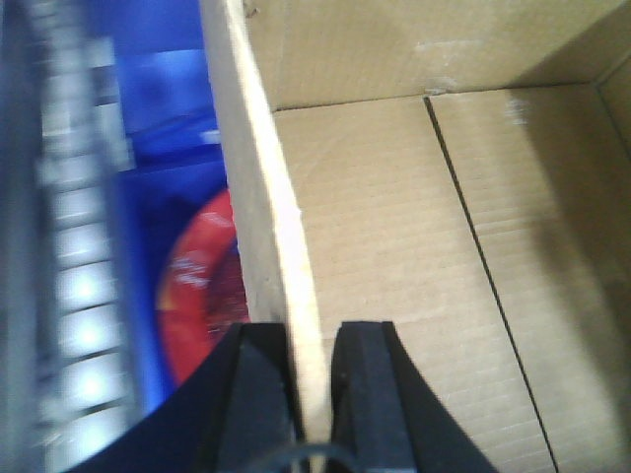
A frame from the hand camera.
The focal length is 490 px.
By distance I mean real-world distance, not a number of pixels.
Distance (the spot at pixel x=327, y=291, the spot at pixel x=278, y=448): 9.1 inches
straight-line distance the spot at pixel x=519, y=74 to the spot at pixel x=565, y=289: 6.2 inches
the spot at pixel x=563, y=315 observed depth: 12.7 inches
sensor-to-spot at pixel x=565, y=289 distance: 13.0 inches
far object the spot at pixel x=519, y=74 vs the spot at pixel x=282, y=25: The spot at pixel x=519, y=74
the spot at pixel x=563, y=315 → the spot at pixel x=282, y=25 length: 10.0 inches
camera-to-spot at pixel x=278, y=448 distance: 2.9 inches
